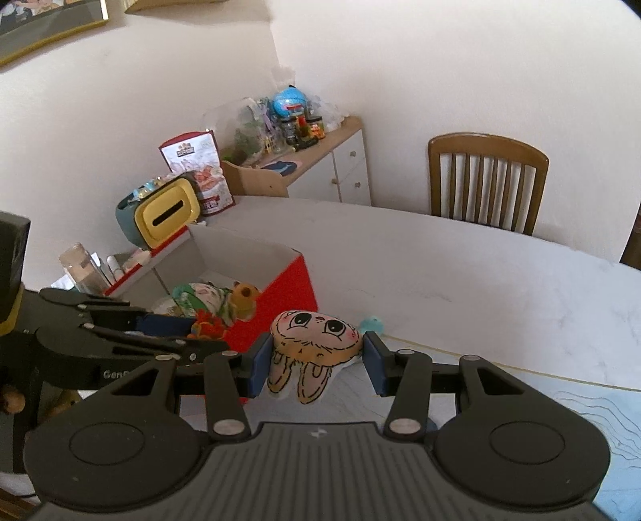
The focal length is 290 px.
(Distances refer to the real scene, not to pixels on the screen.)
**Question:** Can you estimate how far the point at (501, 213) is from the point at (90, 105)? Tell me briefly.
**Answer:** Approximately 138.9 cm.

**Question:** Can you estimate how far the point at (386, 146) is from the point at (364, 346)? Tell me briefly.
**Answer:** Approximately 120.8 cm.

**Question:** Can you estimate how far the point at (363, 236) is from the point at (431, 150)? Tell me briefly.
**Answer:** Approximately 60.5 cm.

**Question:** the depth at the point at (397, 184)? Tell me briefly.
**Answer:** Roughly 125.6 cm.

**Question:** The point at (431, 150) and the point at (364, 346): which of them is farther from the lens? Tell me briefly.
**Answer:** The point at (431, 150), it's more distant.

